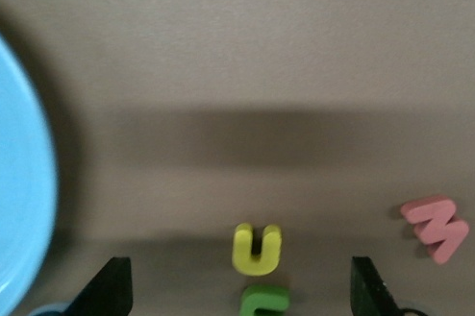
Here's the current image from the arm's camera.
> For the next grasp on the blue plate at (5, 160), shift left or shift right?
1) right
2) left
2
> How far is the blue plate in front of your fingers, counting only the gripper's forward direction? (Unit: cm)
0.9 cm
> The blue plate - up or down from the gripper axis in the wrist image?
1) up
2) down
1
